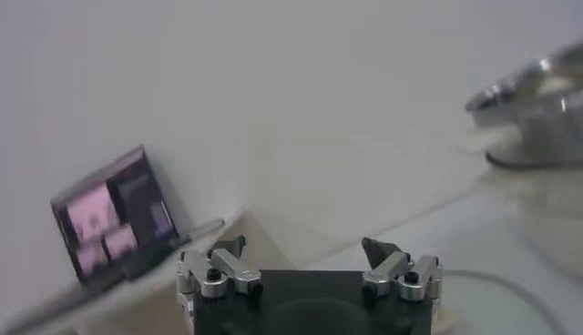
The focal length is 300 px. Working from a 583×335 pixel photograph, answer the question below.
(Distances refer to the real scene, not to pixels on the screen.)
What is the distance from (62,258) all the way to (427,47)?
3.840 ft

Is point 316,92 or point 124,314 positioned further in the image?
point 124,314

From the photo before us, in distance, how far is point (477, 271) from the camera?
1.409 feet

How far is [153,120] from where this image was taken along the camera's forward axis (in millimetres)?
794

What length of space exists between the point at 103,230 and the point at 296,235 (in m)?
0.539

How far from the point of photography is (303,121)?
0.709 meters

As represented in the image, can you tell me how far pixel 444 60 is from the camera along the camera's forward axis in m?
0.627

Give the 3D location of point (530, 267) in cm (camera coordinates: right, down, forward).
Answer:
(31.0, 12.8, 38.7)

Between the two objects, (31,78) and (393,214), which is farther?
(31,78)

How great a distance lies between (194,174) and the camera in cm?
79.0

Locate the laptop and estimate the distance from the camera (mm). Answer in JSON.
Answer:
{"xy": [114, 213], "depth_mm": 812}

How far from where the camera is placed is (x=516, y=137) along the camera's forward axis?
0.975ft

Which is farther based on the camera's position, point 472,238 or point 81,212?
point 81,212

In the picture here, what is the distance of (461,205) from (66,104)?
3.452 ft

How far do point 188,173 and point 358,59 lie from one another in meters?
0.511

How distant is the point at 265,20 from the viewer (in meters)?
0.695

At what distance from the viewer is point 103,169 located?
81.8 centimetres

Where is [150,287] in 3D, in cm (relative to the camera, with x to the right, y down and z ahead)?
(-21.4, 17.8, 44.7)
